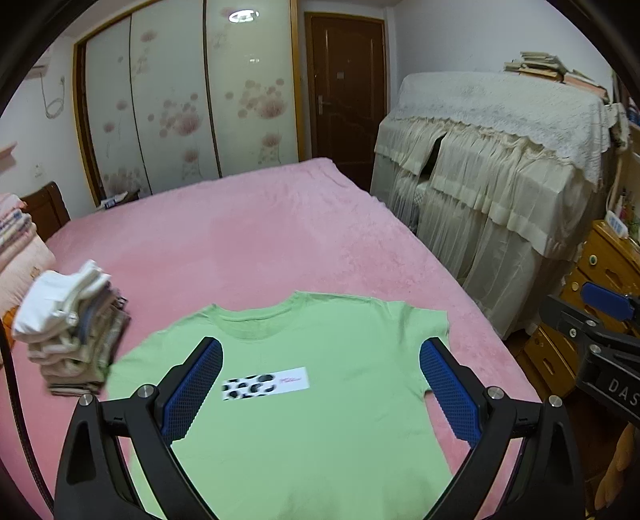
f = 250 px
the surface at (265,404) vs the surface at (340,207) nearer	The surface at (265,404)
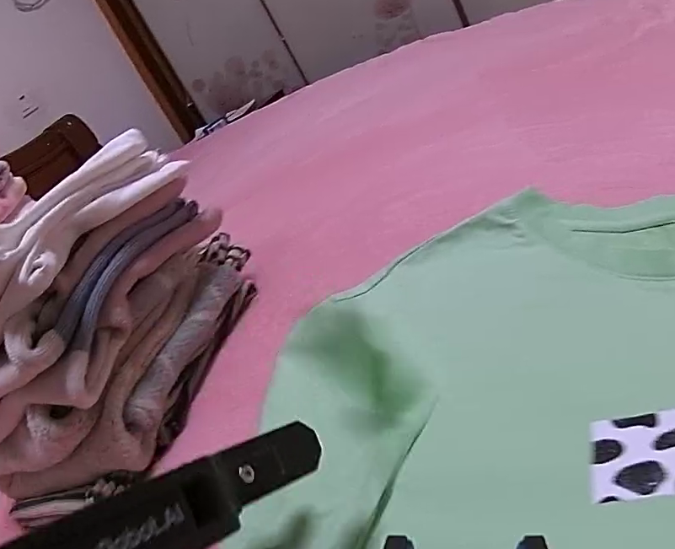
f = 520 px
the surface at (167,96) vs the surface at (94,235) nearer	The surface at (94,235)
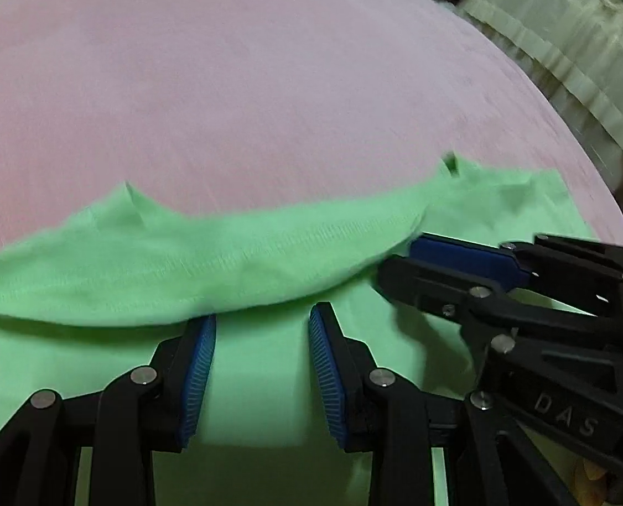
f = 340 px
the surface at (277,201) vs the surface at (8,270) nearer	The surface at (8,270)
